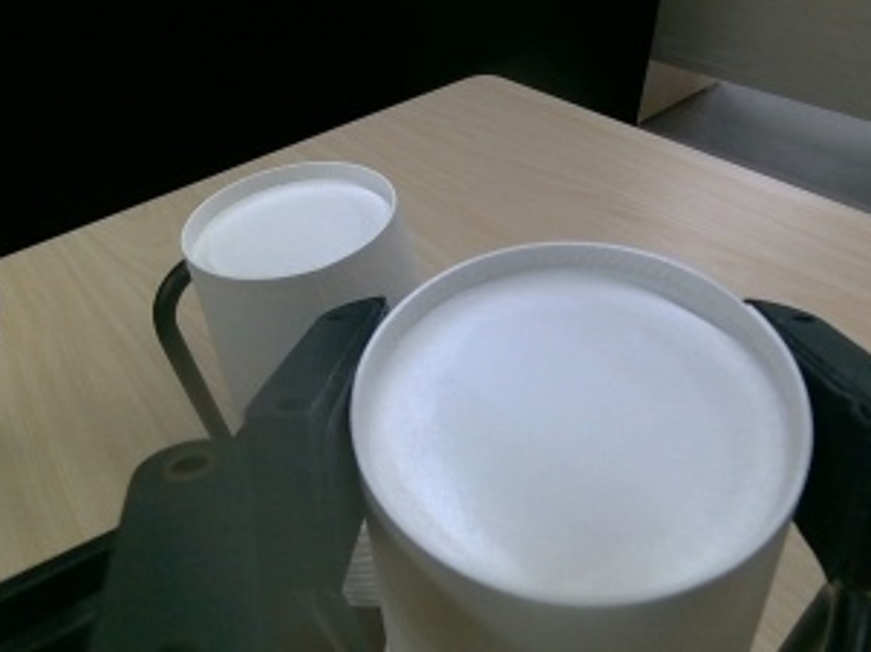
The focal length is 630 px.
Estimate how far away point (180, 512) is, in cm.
5.8
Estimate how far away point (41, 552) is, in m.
0.256
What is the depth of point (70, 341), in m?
0.355
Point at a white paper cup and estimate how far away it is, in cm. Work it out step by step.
Pixel: (581, 428)
Edges: (356, 447), (808, 447)
Size in the image = 808 - 356 = 452 px
Actual size ≈ 5.3 cm
Depth = focal length × actual size / size in the image = 630 × 5.3 / 452 = 7.4 cm
